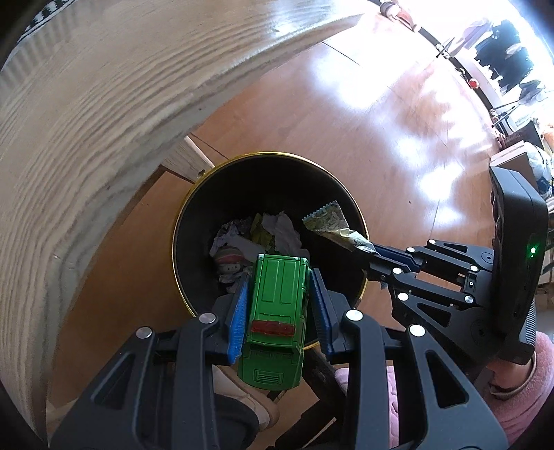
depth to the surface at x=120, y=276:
17 in.
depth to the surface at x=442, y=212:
27 in.
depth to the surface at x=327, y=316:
3 in.
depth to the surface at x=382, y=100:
29 in.
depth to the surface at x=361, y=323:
3 in.
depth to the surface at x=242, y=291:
4 in.
